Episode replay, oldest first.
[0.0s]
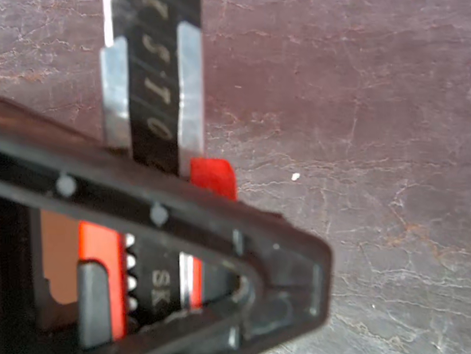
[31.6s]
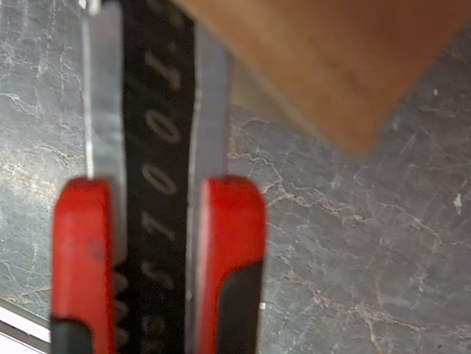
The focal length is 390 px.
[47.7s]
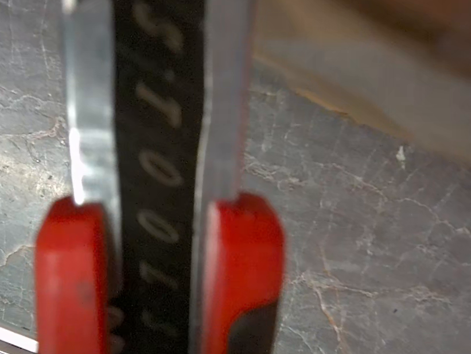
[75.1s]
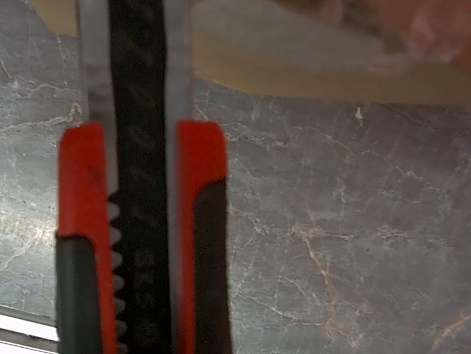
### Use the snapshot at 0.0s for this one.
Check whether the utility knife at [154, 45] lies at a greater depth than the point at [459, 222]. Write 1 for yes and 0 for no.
0

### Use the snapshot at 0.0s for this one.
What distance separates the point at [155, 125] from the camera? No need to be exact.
About 81 mm.

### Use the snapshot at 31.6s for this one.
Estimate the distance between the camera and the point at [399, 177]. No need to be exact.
About 247 mm.

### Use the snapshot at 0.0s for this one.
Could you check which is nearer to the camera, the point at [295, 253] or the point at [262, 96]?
The point at [295, 253].

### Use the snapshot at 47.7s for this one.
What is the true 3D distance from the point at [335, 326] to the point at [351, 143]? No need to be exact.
About 108 mm.

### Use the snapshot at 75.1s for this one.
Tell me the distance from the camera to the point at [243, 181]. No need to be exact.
About 259 mm.

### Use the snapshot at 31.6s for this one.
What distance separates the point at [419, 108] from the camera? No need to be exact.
About 239 mm.

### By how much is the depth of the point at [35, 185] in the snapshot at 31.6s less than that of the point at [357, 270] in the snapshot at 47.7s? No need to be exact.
40 mm.

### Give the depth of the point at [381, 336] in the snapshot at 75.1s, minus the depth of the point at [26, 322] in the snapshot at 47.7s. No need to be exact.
111 mm.

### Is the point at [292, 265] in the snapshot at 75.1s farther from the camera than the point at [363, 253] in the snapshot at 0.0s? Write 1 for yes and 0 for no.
0

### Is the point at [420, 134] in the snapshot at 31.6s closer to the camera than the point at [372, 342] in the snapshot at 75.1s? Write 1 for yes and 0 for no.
1

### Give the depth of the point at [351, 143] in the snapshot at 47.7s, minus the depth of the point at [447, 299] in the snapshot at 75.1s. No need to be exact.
-119 mm.

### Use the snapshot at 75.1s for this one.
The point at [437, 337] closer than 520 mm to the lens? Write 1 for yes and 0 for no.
1

